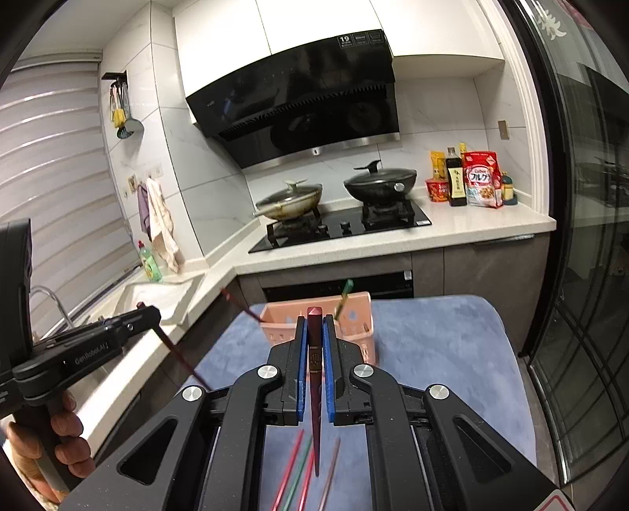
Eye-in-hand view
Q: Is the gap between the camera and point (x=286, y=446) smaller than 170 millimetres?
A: no
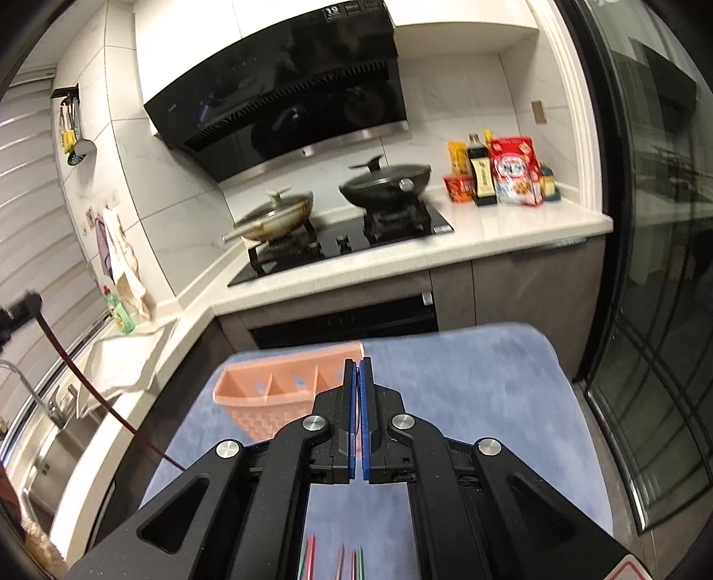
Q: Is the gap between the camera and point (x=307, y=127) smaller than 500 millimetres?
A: no
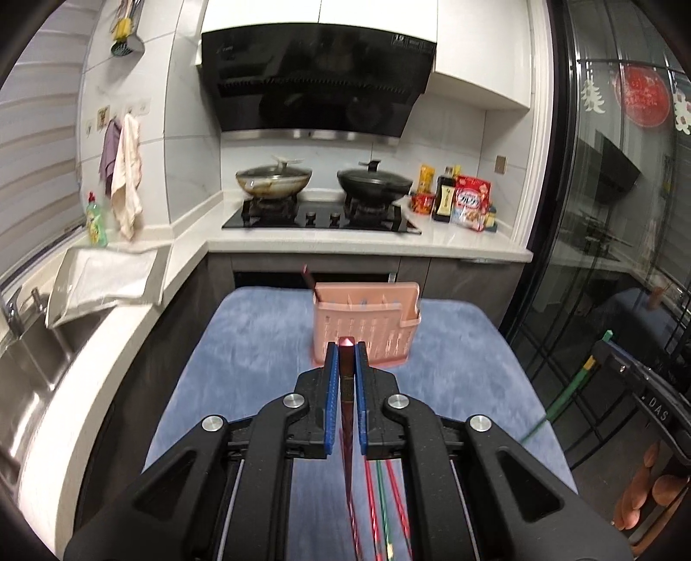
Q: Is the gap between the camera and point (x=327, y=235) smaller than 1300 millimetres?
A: yes
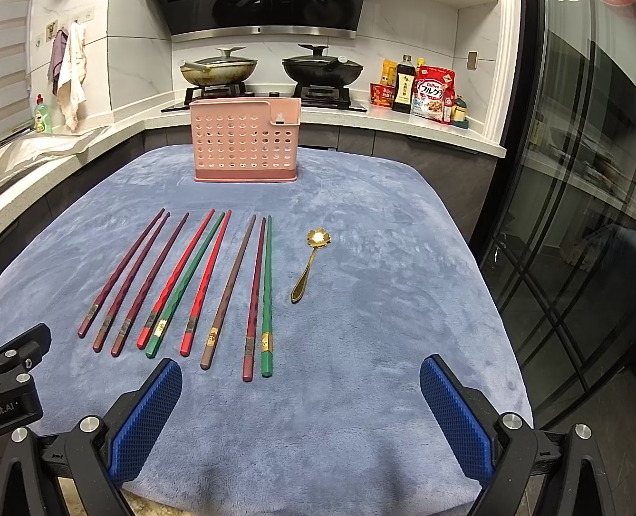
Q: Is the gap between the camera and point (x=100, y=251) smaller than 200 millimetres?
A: no
